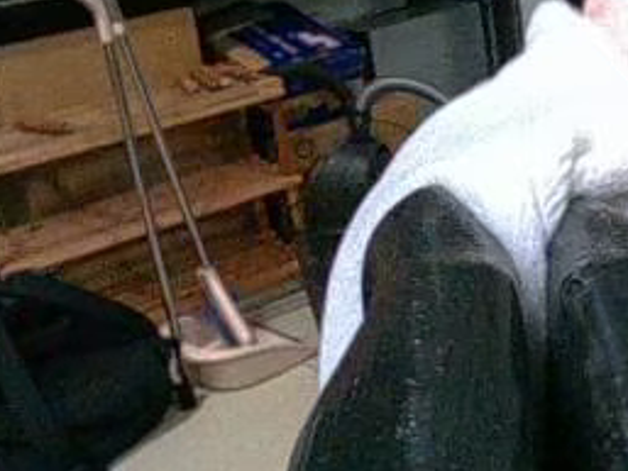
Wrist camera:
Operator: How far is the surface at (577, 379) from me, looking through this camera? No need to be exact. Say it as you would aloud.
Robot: seventy millimetres
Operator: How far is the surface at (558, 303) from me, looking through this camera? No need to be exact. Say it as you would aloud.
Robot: seventy-nine millimetres
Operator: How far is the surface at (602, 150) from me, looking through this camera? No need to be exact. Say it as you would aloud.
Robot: one hundred three millimetres
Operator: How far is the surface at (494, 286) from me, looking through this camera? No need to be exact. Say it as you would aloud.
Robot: seventy-five millimetres
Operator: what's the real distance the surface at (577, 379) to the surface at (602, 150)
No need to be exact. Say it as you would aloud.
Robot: forty millimetres
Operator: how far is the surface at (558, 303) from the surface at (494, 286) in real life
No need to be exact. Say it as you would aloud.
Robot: seven millimetres
